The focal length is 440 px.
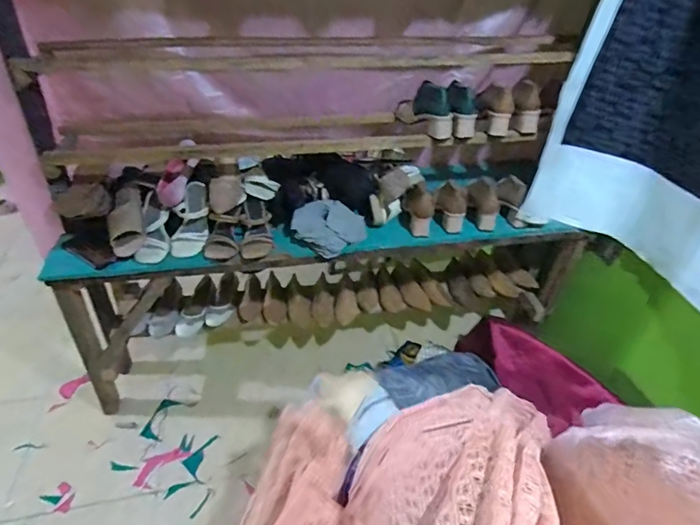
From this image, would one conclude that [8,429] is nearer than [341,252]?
No

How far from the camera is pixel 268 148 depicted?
4.273ft

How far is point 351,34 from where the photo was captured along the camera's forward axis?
1.298 m

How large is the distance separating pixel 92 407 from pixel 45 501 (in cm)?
31.9

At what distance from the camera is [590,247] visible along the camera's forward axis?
1.479m

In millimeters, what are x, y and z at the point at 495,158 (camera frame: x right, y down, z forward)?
(540, -386, 1636)

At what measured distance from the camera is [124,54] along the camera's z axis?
1021mm

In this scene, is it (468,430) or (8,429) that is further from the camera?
(8,429)

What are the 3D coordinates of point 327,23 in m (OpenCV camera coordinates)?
(-0.065, -0.680, 1.250)

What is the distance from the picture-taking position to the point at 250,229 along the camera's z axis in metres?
1.196

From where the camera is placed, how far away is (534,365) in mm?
1319

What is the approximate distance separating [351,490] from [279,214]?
0.769 meters

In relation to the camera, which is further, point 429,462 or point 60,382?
point 60,382

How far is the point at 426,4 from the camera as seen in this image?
128.0cm

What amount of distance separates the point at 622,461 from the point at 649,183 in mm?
986

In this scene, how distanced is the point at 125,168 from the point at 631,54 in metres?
1.427

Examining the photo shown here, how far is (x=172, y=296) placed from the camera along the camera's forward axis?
59.76 inches

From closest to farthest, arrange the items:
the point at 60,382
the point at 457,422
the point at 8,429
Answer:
1. the point at 457,422
2. the point at 8,429
3. the point at 60,382

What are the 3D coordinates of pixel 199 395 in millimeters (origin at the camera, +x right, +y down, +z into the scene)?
(-515, 457, 1508)

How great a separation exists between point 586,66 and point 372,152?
1.994ft

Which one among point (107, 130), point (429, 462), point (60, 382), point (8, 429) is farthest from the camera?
point (60, 382)

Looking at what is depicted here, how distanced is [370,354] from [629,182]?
1.076 m

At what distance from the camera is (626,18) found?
3.758 feet
